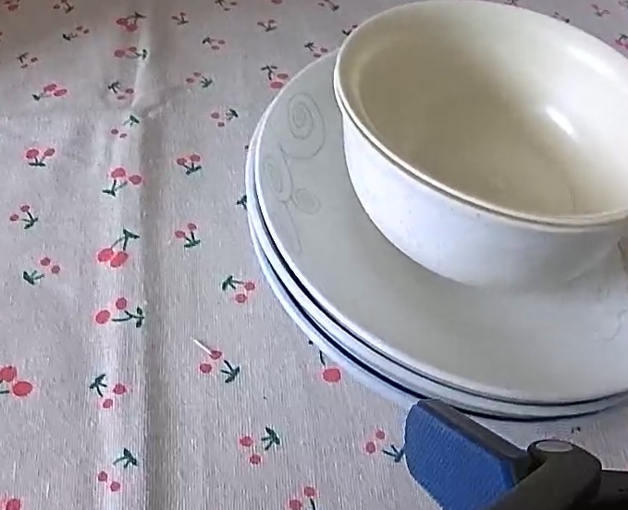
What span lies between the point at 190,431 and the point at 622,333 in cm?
14.7

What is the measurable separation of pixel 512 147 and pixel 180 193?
131 millimetres

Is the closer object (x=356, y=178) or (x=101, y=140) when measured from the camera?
(x=356, y=178)

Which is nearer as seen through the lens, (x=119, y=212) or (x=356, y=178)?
(x=356, y=178)

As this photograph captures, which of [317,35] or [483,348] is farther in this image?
[317,35]

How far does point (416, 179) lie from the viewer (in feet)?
0.582

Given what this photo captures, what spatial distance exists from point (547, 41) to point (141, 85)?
18.5 centimetres

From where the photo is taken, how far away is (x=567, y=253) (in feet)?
0.594

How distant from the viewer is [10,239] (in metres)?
0.252

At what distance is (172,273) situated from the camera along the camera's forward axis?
0.250 metres

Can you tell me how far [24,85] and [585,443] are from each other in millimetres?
293

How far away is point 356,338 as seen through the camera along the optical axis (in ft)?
0.632

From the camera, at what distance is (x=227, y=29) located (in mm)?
353

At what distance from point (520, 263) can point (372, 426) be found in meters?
0.073

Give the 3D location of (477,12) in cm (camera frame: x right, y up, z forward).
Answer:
(6.3, 8.8, 24.0)

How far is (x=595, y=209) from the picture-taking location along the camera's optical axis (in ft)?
0.722

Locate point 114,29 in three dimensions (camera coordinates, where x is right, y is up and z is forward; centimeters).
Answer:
(-10.2, 12.0, 33.9)

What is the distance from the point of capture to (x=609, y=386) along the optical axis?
186mm

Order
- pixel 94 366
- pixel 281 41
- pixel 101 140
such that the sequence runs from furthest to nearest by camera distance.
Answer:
1. pixel 281 41
2. pixel 101 140
3. pixel 94 366

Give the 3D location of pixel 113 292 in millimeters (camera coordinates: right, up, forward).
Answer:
(-72, -14, 242)

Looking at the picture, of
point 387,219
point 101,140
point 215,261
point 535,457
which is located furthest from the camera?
point 101,140

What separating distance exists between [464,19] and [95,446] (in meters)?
0.196

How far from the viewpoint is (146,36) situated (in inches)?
13.30
